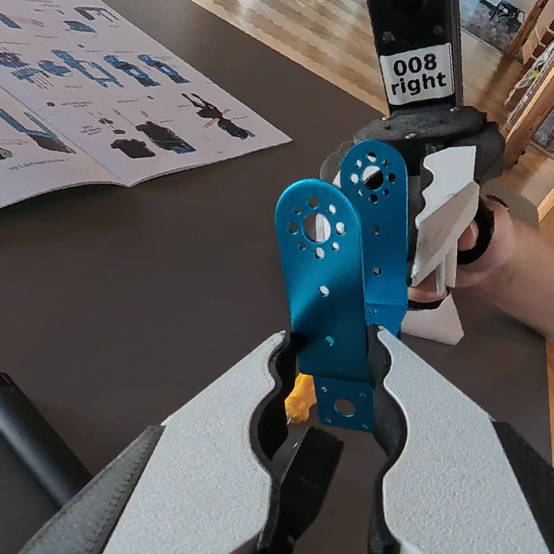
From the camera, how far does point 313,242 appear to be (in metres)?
0.133

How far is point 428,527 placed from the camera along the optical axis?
6.3cm

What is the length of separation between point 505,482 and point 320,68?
443.5 cm

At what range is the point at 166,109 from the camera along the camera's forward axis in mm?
466

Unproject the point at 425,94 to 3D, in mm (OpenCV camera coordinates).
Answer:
(91, -104, 290)

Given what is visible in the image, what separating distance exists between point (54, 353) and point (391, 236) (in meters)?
0.172

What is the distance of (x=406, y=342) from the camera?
323 millimetres

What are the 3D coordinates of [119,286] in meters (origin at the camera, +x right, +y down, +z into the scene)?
(-0.088, 0.010, 0.281)

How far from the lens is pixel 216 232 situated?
1.150 ft

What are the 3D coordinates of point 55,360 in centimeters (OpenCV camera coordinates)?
(-10.5, 4.4, 23.1)

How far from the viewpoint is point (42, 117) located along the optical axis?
0.389 metres

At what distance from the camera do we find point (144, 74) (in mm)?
503

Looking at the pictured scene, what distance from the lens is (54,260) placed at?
28.2 centimetres

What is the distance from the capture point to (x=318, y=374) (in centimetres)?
14.8
